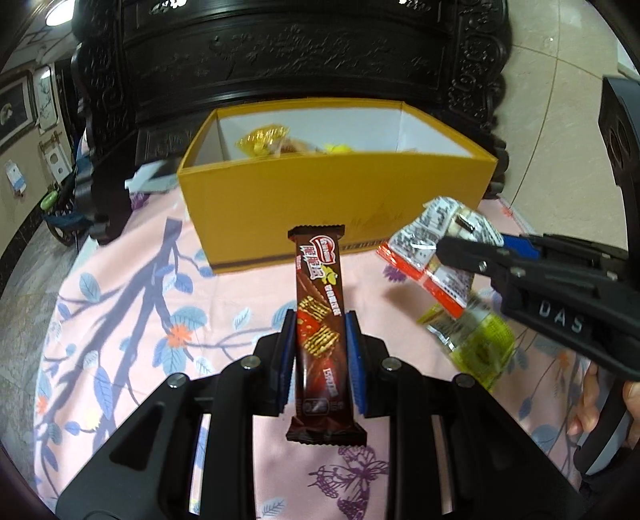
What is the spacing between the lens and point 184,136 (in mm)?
343

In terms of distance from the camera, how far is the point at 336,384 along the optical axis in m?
0.096

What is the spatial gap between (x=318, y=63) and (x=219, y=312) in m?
0.413

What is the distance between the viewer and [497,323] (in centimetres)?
18.0

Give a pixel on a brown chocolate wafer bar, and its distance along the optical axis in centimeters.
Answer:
(319, 304), 11.9 centimeters

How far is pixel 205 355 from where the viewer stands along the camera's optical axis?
0.180 m

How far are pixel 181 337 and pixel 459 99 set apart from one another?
0.587 meters

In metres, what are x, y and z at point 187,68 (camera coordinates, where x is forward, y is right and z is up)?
(0.280, -0.224, 0.313)

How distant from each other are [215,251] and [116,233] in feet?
0.696

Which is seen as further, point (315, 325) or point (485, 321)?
point (485, 321)

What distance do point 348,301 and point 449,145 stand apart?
0.255m

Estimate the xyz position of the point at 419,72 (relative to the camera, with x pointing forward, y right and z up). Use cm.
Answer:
(36.3, 19.8, 36.2)

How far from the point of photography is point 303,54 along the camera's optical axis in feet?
1.034

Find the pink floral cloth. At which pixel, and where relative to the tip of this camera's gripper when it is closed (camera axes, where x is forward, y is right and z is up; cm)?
[132, 288], offset (8.8, -21.3, -0.5)

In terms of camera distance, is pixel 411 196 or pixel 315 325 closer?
pixel 315 325

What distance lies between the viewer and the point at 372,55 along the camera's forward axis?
0.332m

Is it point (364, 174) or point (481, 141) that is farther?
point (481, 141)

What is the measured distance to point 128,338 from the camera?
178 mm

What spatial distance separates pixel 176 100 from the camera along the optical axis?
1.033 feet
